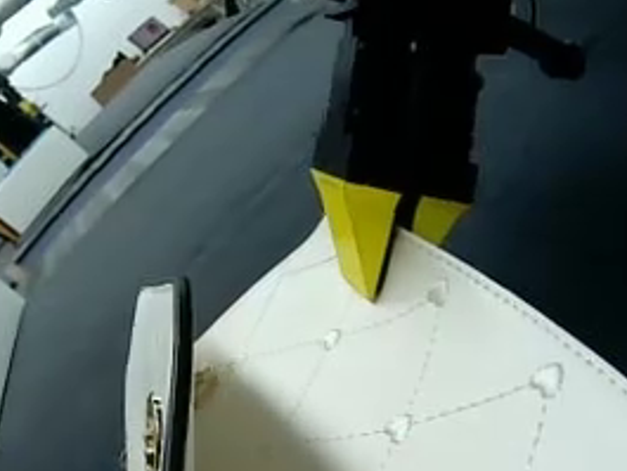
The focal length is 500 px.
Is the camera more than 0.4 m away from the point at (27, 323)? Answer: yes
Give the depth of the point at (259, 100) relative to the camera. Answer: 0.616 m
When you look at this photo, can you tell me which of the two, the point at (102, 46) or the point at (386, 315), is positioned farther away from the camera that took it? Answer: the point at (102, 46)
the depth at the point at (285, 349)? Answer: 0.173 m
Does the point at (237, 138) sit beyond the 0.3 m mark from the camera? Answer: yes
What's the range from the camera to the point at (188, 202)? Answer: 0.511 m
